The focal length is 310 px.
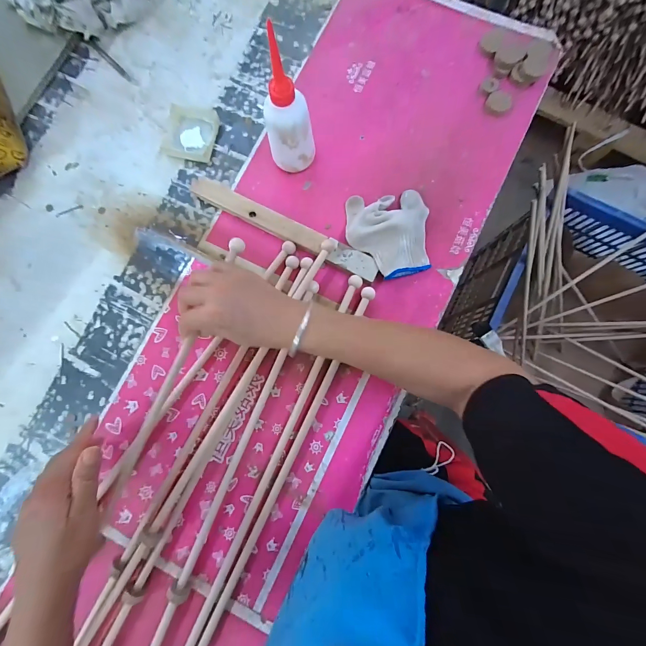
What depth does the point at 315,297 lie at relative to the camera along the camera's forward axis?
0.428 metres

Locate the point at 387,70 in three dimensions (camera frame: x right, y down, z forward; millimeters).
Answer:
(99, -391, 475)

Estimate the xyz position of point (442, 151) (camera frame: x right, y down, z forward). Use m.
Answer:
(0.177, -0.254, 0.454)

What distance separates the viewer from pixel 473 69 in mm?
463

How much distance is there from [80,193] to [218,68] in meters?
0.288

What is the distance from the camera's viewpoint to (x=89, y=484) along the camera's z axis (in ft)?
1.003

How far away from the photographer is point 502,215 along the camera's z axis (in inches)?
49.17

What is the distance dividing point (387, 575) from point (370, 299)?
0.288m

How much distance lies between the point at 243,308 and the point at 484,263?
0.885 m

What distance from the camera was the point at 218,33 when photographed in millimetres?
488

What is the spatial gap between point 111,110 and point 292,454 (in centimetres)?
58.2

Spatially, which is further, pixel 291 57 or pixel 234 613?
pixel 291 57

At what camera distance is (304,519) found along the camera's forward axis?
38.7 cm

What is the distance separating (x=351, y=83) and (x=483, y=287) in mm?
627

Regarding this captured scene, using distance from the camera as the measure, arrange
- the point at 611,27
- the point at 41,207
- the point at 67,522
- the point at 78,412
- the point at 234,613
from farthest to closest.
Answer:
the point at 611,27 > the point at 41,207 > the point at 78,412 > the point at 234,613 > the point at 67,522

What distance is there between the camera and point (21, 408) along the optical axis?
0.417 meters

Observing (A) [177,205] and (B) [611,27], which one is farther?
(B) [611,27]

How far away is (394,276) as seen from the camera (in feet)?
1.361

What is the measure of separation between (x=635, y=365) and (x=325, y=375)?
1.111 meters

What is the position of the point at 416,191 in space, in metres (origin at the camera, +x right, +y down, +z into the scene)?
(0.134, -0.187, 0.437)

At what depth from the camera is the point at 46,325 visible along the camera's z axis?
432 mm

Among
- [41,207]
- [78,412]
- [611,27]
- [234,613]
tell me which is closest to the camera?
[234,613]

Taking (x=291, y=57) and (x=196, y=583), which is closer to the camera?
(x=196, y=583)
